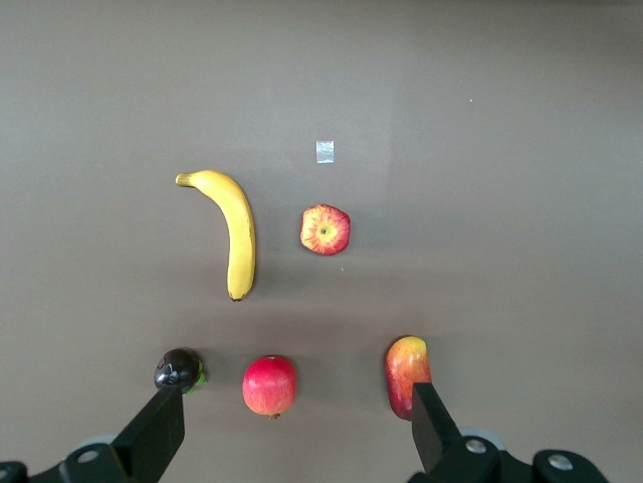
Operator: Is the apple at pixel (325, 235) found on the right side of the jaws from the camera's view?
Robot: yes
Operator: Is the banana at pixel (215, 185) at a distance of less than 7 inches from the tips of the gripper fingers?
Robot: no
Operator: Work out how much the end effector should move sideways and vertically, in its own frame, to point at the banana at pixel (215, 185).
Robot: left by 5.3 inches / up by 4.4 inches
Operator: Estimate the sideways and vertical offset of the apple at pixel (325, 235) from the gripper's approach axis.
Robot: right by 0.4 inches / up by 1.8 inches
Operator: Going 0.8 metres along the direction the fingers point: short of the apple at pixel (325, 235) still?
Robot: no
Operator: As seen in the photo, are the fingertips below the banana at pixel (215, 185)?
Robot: yes
